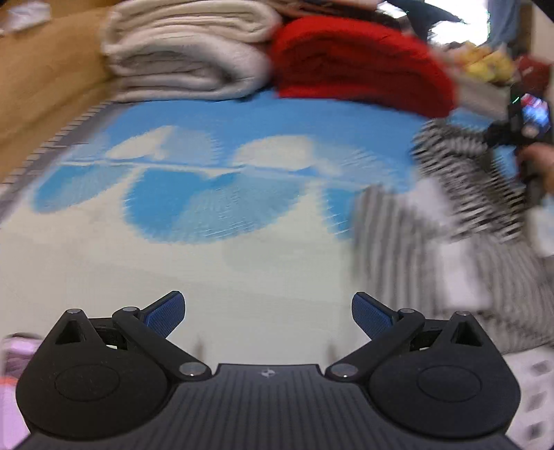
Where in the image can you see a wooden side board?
(38, 93)

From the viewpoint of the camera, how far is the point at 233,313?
0.23 meters

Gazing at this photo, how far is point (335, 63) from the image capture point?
560mm

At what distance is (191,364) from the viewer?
6.1 centimetres

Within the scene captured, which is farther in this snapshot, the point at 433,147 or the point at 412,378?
the point at 433,147

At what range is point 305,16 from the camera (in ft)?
1.82

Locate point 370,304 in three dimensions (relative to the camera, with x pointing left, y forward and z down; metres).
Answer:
(-0.047, 0.113, 0.036)

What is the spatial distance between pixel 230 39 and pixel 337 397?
2.521ft

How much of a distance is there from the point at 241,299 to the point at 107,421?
206 millimetres

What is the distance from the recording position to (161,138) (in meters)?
0.48

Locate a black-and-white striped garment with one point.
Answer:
(461, 194)

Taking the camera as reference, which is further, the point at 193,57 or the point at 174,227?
the point at 193,57

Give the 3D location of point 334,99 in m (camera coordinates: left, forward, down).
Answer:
(-0.178, 0.641, -0.367)

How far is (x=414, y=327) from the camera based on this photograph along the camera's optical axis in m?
0.08

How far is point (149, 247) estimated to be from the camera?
0.28 metres

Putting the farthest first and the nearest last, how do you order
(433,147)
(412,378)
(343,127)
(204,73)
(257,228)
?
(204,73) > (343,127) > (433,147) > (257,228) > (412,378)

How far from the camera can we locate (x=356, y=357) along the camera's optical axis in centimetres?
6.5

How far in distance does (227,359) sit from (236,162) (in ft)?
0.99

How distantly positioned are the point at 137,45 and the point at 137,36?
0.152 feet
